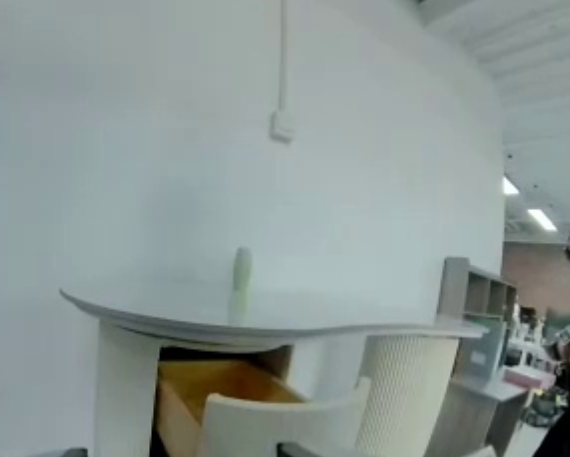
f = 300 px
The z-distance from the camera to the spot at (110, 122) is 79 centimetres.
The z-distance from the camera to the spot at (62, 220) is 69 centimetres.
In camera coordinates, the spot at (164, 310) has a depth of 32 centimetres.
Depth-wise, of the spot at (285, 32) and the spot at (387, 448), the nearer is the spot at (387, 448).
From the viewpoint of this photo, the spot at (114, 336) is 38 centimetres away.
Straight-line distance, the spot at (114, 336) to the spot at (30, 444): 73 centimetres.
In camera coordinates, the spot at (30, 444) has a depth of 54 centimetres.
